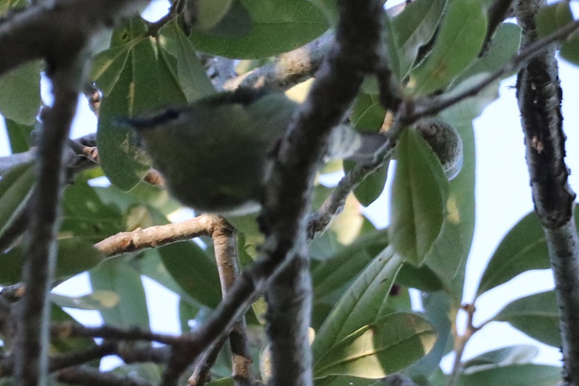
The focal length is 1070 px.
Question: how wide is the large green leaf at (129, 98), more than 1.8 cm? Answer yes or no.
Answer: Yes.

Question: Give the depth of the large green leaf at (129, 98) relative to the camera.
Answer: Approx. 47.2 cm.

